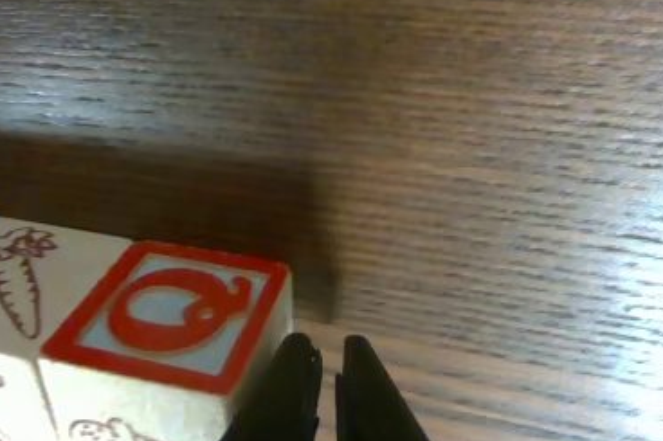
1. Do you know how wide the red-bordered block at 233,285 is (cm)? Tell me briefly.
Close to 3 centimeters.
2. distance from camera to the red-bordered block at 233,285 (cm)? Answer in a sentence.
I'd estimate 9 centimeters.
